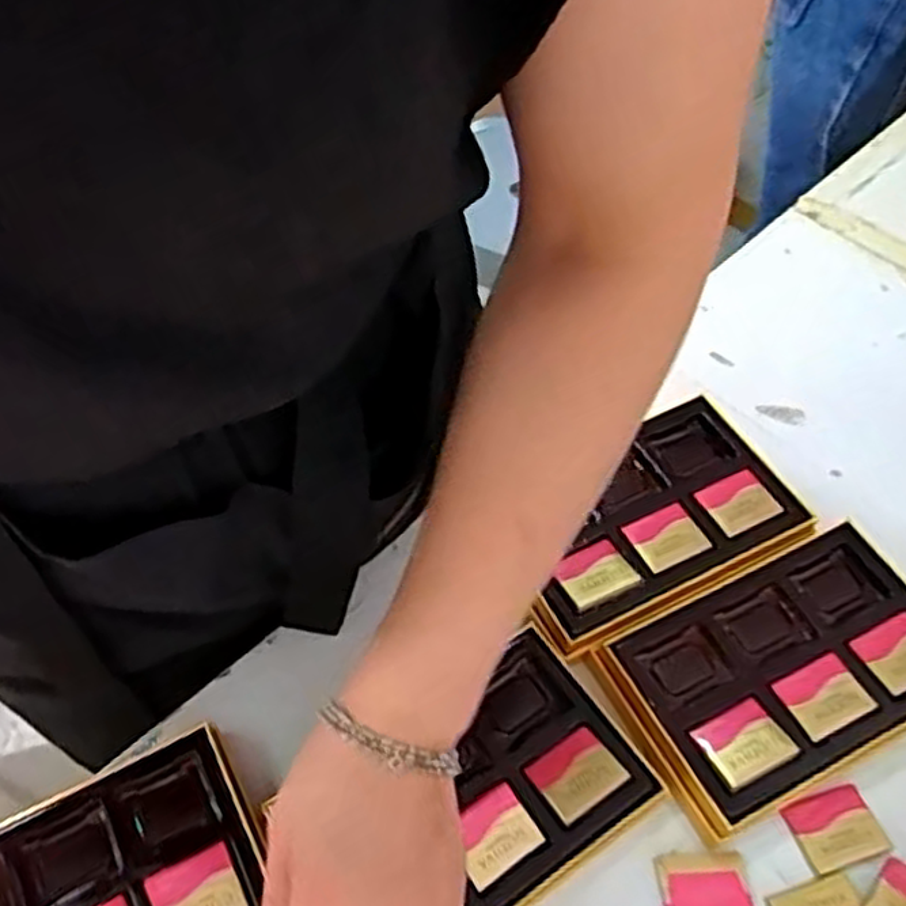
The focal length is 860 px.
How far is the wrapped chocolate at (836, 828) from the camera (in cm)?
41.2
